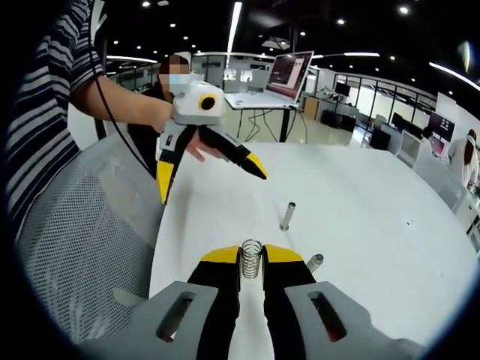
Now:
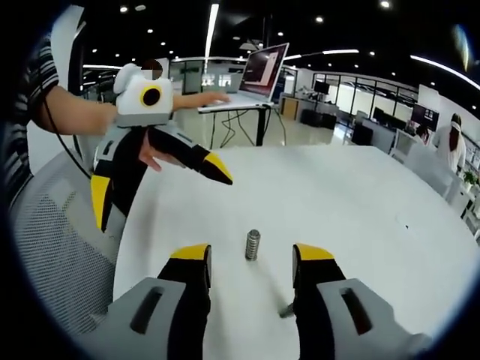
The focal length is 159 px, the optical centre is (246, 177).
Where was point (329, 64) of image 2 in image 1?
[350, 66]
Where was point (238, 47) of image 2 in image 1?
[261, 44]
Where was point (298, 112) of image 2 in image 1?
[319, 112]
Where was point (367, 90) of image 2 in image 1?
[387, 94]
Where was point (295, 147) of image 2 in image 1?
[315, 147]
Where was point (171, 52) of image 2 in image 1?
[193, 46]
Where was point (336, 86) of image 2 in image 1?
[357, 88]
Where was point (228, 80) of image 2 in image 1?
[249, 76]
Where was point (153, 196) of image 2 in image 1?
[191, 181]
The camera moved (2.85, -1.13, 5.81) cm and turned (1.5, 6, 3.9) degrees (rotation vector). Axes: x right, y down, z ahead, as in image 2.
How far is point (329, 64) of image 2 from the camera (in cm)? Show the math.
Same point in image 1: (350, 66)
Lens distortion: too large to triangulate
Depth ≈ 395.5 cm
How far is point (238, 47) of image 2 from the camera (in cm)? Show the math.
Same point in image 1: (261, 44)
Lens distortion: too large to triangulate
Depth ≈ 389.7 cm
